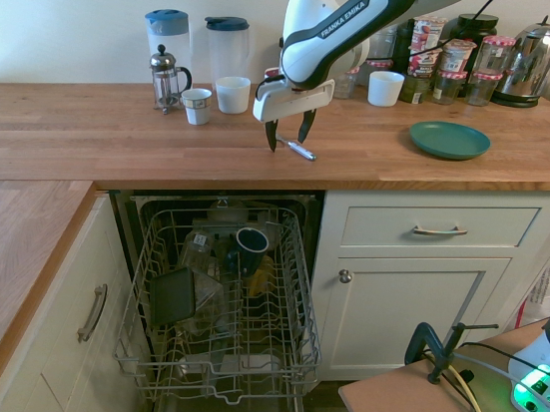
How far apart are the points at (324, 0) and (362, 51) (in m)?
0.113
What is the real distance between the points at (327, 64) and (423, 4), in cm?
15.6
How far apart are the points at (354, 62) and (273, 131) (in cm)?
24.7
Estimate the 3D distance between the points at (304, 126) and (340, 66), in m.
0.265
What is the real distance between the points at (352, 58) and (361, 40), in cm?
11.1
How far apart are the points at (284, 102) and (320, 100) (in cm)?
10.2
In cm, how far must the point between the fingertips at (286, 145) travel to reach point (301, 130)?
5.1
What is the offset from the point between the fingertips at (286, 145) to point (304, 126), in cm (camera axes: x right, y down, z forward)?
4.0, -4.1, -2.5
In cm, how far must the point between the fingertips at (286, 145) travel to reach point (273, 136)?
7.2
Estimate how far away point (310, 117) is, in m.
0.943
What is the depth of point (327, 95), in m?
0.911
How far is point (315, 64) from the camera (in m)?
0.658
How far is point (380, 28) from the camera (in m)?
0.582
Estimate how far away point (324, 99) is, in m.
0.915
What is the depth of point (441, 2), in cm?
54.6
